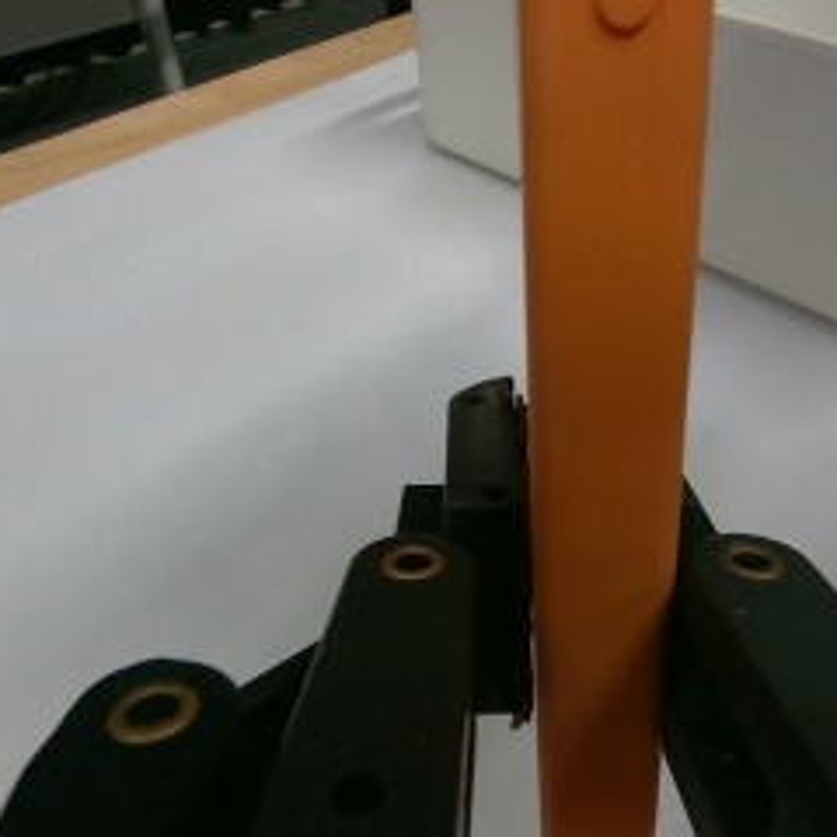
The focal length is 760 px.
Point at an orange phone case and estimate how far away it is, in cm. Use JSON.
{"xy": [612, 54], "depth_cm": 5.5}
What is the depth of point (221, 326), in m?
0.28
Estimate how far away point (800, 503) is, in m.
0.22
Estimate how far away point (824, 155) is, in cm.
24.3
